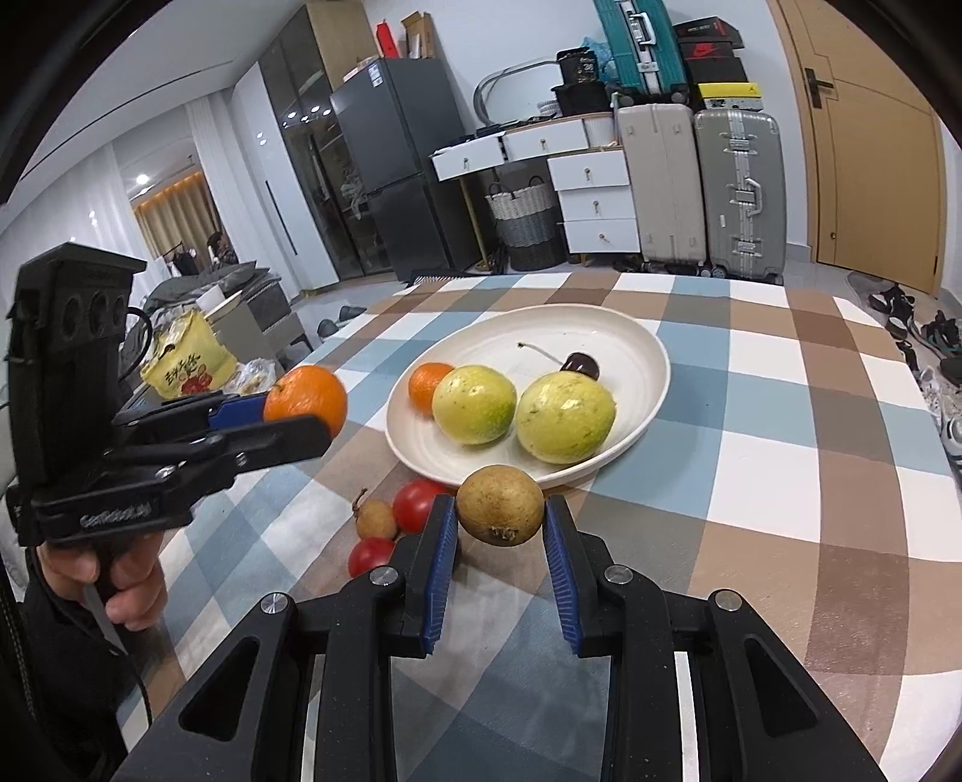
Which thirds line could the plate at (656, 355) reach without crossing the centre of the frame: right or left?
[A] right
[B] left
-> A
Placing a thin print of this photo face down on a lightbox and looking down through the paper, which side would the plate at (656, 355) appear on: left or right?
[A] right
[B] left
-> B
